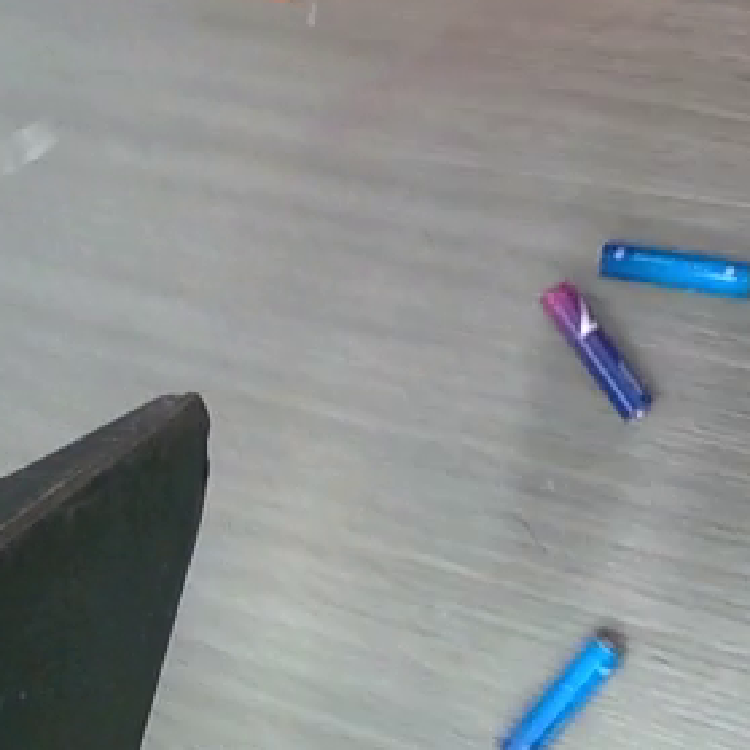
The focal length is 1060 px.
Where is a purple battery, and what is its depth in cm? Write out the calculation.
Position in the image: (565, 310)
Endpoints: (553, 289), (641, 414)
Apparent size = √((641 − 553)² + (414 − 289)²) = 153 px
Physical size ≈ 4.3 cm
Depth = focal length × physical size ÷ apparent size = 1060 × 4.3 ÷ 153 = 29.8 cm
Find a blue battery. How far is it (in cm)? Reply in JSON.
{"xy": [584, 678], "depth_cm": 28.4}
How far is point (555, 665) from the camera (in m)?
0.293
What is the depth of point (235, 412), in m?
0.327
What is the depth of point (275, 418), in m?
0.324
